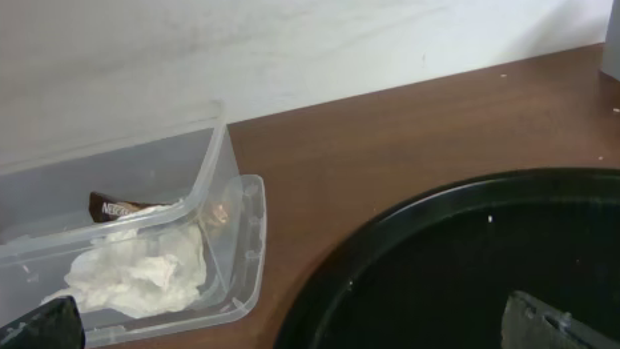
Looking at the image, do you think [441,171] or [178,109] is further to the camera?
[178,109]

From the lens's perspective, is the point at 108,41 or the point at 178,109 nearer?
the point at 108,41

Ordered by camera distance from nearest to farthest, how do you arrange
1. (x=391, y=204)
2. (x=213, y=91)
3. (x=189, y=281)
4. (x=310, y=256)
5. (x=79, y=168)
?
(x=189, y=281)
(x=310, y=256)
(x=391, y=204)
(x=79, y=168)
(x=213, y=91)

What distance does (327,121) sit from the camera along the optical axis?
22.47 inches

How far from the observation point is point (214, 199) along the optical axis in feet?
1.04

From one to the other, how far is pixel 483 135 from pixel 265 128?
27.9 centimetres

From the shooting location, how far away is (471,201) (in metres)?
0.36

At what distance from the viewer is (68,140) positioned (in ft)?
2.11

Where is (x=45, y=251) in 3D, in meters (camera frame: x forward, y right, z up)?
(0.274, -0.171, -0.050)

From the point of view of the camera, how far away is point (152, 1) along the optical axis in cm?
54.3

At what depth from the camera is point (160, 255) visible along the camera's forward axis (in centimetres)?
30.0

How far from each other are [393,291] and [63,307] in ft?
0.83

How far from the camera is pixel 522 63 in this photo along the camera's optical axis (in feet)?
1.94

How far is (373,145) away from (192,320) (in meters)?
0.27

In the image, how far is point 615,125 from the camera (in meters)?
0.42

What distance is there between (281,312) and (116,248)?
125 millimetres

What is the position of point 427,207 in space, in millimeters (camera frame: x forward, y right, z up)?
(357, 96, -27)

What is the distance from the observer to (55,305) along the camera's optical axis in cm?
8.5

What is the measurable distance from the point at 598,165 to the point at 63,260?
0.43 metres

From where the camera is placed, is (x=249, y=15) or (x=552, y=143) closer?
(x=552, y=143)

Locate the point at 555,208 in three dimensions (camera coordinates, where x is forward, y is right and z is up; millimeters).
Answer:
(341, 191, -26)

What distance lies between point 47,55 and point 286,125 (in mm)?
343

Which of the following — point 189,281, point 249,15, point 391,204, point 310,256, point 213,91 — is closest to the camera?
point 189,281
